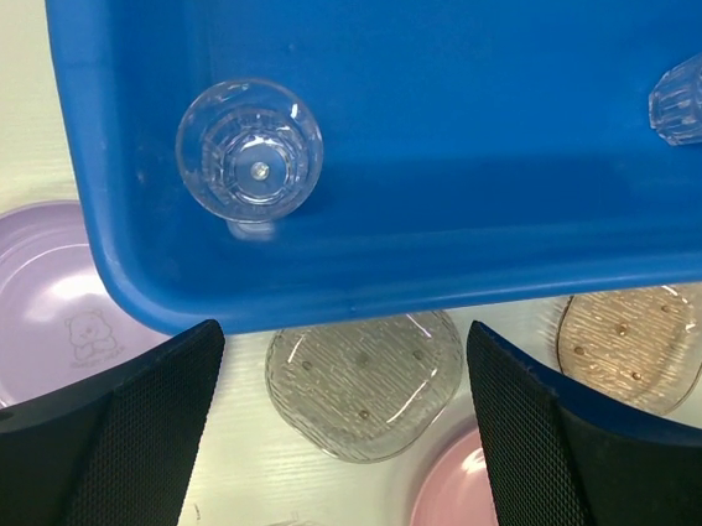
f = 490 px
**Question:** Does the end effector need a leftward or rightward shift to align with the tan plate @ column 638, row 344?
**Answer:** right

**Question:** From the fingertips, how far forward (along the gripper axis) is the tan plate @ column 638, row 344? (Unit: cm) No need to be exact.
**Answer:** 14

